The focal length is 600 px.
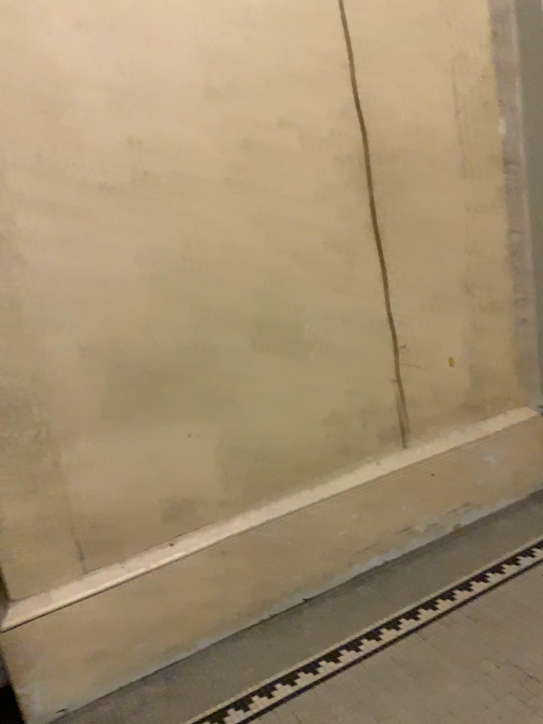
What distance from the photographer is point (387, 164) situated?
222 cm

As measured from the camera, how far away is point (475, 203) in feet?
8.02

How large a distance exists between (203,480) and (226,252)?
0.78 meters

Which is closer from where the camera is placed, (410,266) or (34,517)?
(34,517)

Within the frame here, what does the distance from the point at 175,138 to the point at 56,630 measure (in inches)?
61.0

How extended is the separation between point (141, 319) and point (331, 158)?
875 mm

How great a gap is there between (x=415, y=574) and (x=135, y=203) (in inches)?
64.9

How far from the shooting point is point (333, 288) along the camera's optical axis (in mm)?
2195

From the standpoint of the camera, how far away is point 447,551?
2.36 meters

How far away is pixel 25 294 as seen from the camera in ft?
5.65

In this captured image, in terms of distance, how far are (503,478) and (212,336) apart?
150 centimetres

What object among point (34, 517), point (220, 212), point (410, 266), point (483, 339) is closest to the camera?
point (34, 517)

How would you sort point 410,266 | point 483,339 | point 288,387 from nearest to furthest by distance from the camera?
point 288,387, point 410,266, point 483,339

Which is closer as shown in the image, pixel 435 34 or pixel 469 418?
pixel 435 34

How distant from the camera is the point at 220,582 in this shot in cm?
208

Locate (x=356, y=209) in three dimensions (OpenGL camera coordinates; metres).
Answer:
(0.31, 0.53, -2.19)

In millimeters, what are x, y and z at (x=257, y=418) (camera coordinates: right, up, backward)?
(-45, -228, -2123)

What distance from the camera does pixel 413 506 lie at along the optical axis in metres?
2.44

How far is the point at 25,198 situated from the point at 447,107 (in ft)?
5.18

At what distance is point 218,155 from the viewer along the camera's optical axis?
1.92m

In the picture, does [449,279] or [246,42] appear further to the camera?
[449,279]

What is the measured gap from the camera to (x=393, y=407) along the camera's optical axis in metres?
2.40

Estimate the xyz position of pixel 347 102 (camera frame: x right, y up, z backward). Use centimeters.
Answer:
(27, 88, -211)
